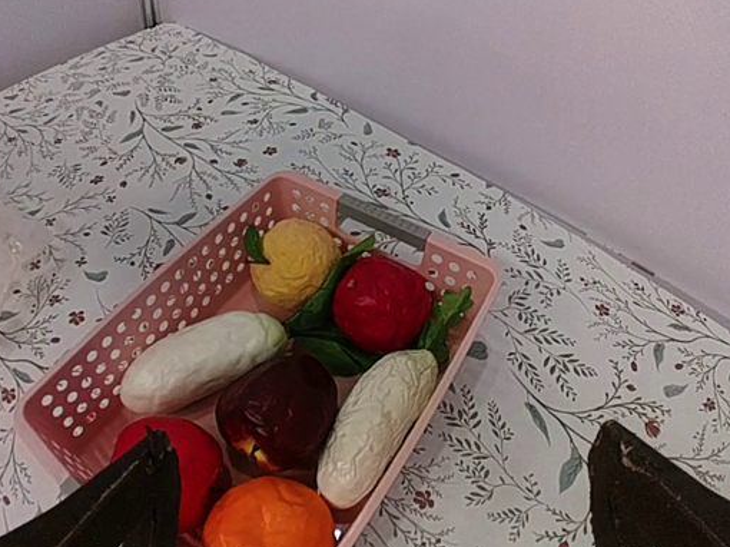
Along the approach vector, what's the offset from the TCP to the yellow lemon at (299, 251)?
Roughly 250 millimetres.
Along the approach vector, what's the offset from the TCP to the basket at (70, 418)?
Roughly 119 millimetres.
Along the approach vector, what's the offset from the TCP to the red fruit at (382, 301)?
Roughly 218 millimetres.
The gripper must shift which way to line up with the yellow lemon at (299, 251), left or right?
Left, no doubt.
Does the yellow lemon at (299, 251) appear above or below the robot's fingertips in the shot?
In the shot, the yellow lemon at (299, 251) is above the robot's fingertips.
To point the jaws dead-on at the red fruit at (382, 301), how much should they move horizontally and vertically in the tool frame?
Aligning the claw with the red fruit at (382, 301) in gripper coordinates takes 4 millimetres right and 117 millimetres down.
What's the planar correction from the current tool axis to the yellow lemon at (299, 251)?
It's 58 millimetres left and 94 millimetres down in the gripper's frame.
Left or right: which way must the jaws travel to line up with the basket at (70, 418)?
Going by the photo, left.
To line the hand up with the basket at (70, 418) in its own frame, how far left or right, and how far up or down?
In the gripper frame, pointing the fingers straight at the basket at (70, 418) calls for a shift of 210 millimetres left and 156 millimetres down.
